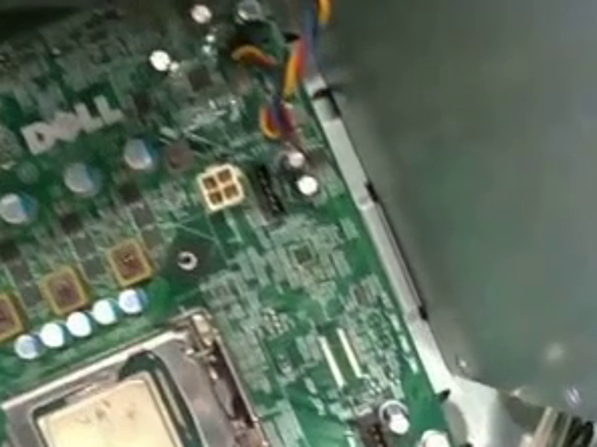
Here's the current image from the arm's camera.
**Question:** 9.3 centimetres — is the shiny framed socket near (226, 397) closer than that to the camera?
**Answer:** No

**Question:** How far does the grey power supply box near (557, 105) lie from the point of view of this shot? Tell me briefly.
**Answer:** That's 12.9 centimetres.

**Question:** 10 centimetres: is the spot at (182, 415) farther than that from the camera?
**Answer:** Yes

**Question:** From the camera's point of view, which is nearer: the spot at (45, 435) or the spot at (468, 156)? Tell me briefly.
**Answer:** The spot at (468, 156), I think.

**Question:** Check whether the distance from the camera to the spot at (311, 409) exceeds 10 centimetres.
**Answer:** Yes

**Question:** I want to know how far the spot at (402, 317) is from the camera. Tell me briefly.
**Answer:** Depth: 23.0 centimetres.

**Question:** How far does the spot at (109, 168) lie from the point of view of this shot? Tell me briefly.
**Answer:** It's about 21.8 centimetres away.

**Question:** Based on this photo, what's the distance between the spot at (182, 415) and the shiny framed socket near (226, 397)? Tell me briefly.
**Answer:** I'd say 1.3 centimetres.

